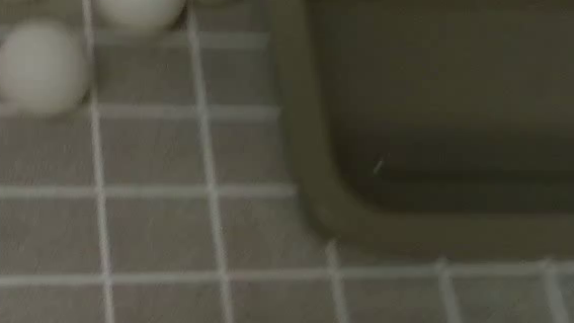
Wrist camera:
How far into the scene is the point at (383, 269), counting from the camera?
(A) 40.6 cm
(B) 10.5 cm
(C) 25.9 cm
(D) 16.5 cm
(A)

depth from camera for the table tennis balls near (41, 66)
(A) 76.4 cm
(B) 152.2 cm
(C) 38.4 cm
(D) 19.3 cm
(C)

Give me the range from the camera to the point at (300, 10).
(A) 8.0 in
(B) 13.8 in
(B)

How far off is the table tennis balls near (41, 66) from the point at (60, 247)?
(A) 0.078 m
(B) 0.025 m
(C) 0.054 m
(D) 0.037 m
(A)

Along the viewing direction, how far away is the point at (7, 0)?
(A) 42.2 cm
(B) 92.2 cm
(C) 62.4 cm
(A)

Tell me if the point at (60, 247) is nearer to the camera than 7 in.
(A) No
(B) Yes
(A)

